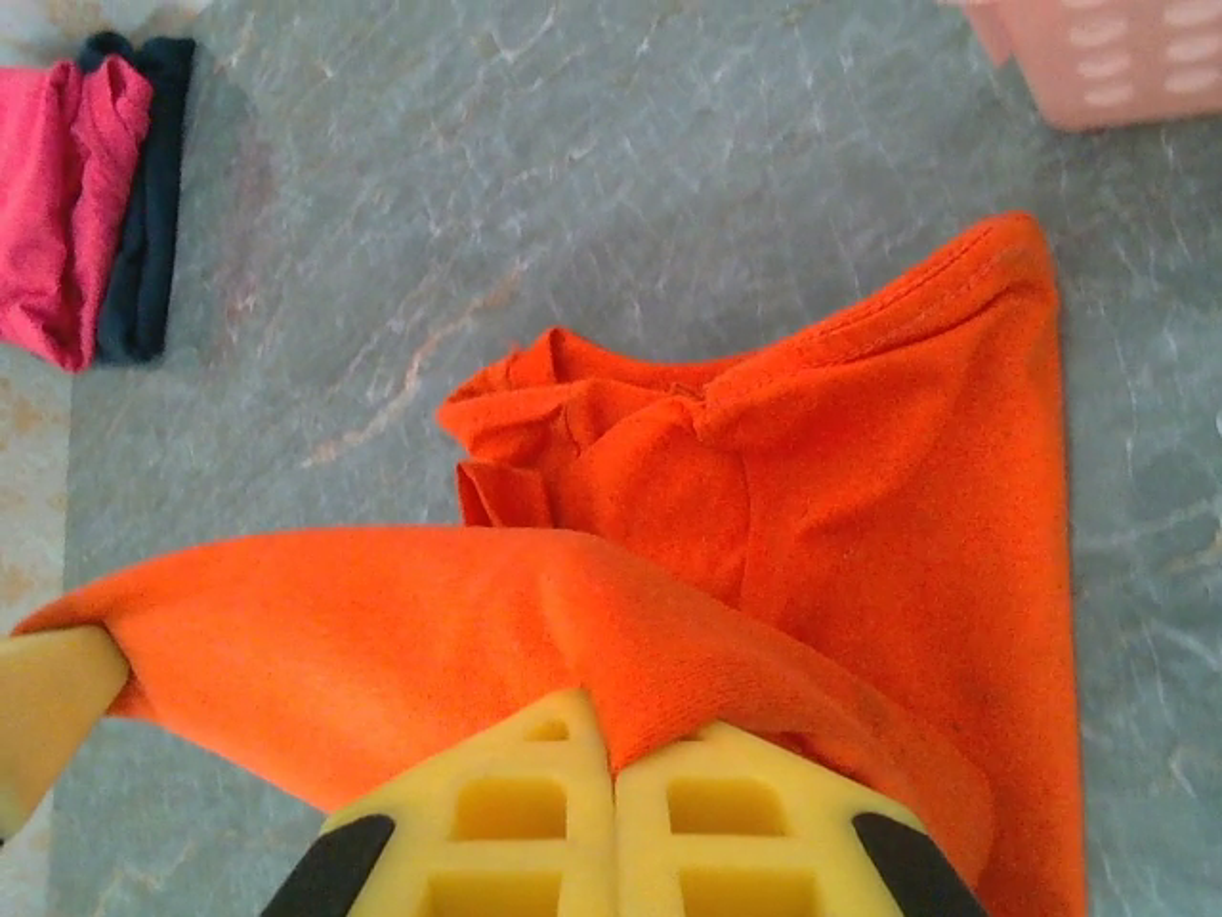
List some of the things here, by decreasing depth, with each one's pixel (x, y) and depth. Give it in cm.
dark blue folded cloth: [134, 306]; 49.4 cm
pink folded cloth: [71, 140]; 47.3 cm
pink plastic basket: [1085, 63]; 15.4 cm

